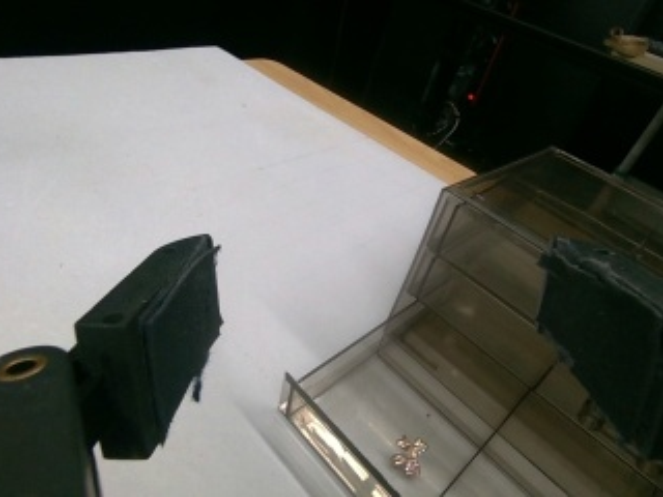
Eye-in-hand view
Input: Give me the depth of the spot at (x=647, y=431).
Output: ~0.068 meters.
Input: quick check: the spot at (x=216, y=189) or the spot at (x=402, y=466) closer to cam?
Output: The spot at (x=402, y=466).
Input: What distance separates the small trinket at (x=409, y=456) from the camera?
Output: ~0.205 meters.
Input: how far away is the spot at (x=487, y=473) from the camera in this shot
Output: ~0.209 meters.
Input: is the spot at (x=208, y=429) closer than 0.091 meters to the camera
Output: No.
